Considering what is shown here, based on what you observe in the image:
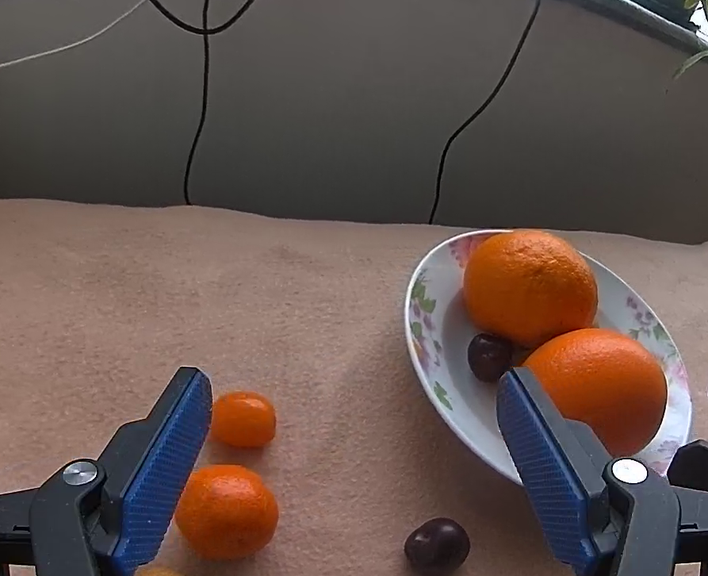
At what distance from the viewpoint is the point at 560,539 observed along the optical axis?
0.074 metres

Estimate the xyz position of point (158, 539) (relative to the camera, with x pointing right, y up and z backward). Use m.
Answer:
(-0.035, -0.047, -0.076)

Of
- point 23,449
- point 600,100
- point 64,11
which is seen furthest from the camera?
point 600,100

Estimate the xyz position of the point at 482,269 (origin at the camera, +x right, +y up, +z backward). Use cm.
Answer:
(6.4, 0.9, -23.7)

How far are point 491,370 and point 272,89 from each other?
0.941ft

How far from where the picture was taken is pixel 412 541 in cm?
17.2

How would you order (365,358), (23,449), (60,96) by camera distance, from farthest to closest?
(60,96), (365,358), (23,449)

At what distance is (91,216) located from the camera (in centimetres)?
26.7

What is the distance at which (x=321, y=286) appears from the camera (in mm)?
274

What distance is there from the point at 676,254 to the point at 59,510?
19.76 inches

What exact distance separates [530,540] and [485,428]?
0.059m

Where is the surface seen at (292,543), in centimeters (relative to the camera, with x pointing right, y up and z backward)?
(-2.4, -10.1, -17.3)

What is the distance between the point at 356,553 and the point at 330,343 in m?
0.107

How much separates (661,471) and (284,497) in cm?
17.5

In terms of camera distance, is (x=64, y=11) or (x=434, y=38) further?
(x=434, y=38)

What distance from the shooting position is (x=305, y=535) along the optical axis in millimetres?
176

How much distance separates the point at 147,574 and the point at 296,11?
14.71 inches

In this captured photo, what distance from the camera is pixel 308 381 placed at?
8.97 inches

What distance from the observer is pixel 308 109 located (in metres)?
0.399

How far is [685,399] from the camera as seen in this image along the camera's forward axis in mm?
226

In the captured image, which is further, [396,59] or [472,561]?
[396,59]

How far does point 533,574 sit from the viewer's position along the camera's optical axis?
177 mm

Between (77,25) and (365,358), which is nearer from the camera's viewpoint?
(365,358)
